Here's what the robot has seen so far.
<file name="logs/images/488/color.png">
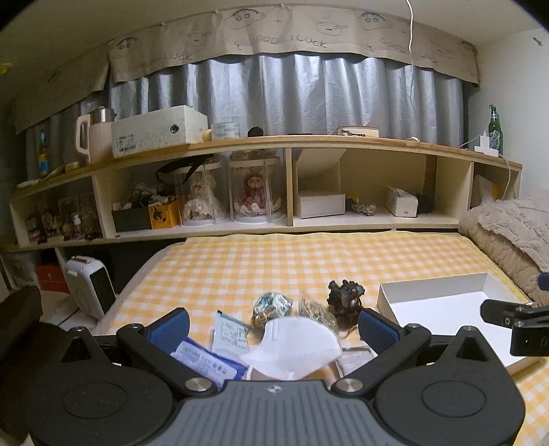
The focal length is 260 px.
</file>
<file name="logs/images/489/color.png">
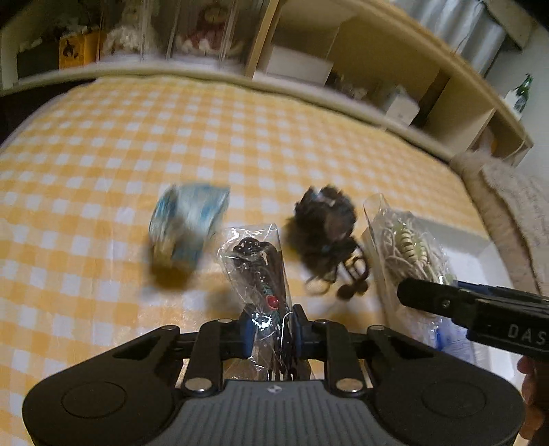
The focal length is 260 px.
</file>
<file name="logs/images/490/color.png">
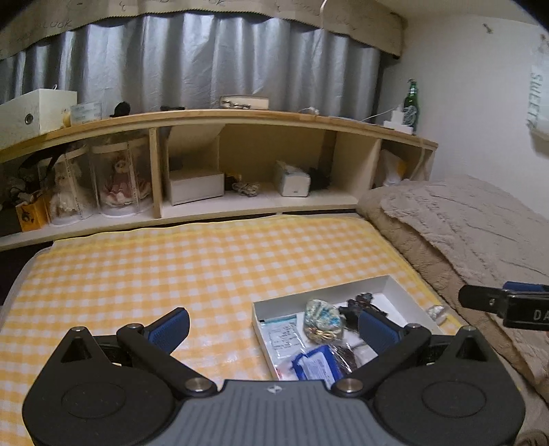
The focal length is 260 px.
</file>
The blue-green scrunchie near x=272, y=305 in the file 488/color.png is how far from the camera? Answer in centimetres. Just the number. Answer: 43.0
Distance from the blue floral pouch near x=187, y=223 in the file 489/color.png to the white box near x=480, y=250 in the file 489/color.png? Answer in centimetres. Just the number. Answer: 52.8
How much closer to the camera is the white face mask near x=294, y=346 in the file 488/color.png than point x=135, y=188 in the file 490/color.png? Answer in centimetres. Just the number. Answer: 27.4
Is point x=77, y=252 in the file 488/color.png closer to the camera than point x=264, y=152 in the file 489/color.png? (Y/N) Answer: N
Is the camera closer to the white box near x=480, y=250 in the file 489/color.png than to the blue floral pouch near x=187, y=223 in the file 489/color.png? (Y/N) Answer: N
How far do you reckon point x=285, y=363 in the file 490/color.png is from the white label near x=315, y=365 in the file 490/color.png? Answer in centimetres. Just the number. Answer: 4.6
